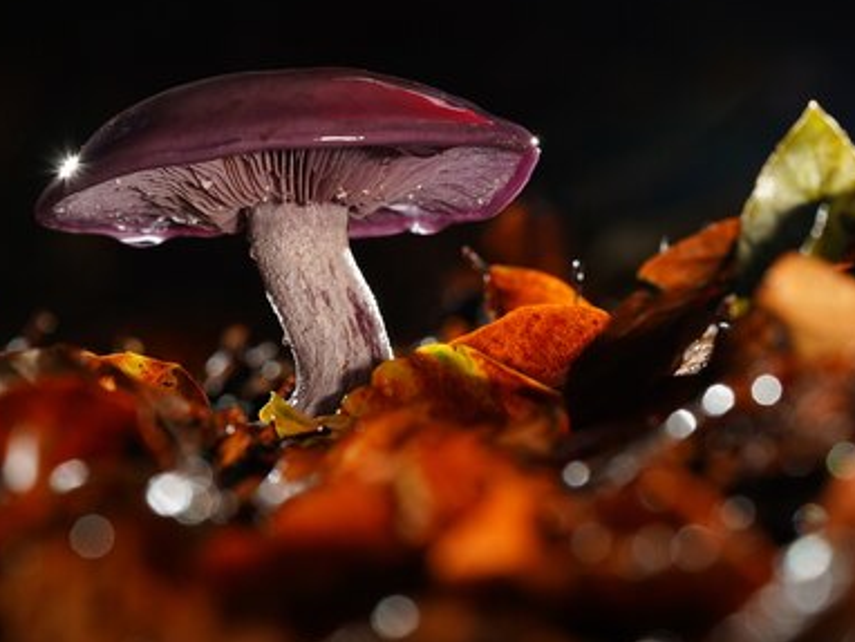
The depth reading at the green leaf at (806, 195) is 11.2 inches.
